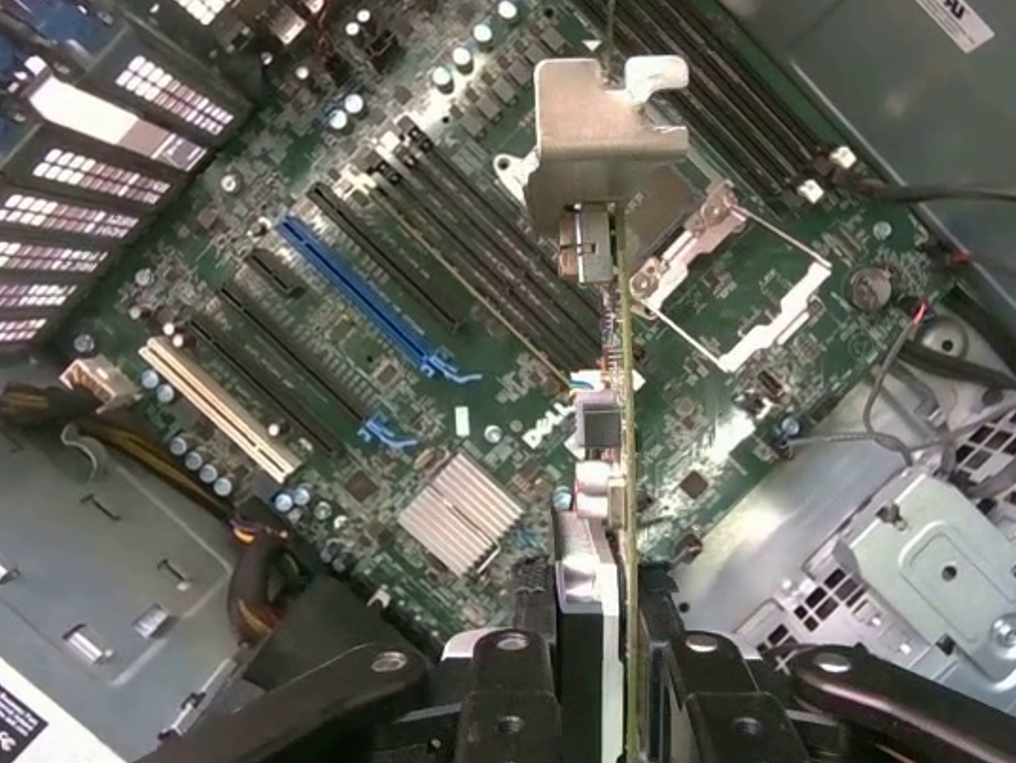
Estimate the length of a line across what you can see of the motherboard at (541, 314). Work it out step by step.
Actual size ≈ 29.2 cm
Edges: (268, 63), (739, 496)
Size in pixels = √((739 - 268)² + (496 - 63)²) = 640 px
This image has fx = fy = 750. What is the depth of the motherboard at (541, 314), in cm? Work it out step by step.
Depth = focal length · actual size / size in pixels = 750 · 29.2 / 640 = 34.2 cm
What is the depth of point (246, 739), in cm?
8.5
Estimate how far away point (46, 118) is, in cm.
23.0
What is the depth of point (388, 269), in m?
0.331
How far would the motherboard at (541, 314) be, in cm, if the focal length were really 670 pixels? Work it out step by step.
Depth = focal length · actual size / size in pixels = 670 · 29.2 / 640 = 30.6 cm
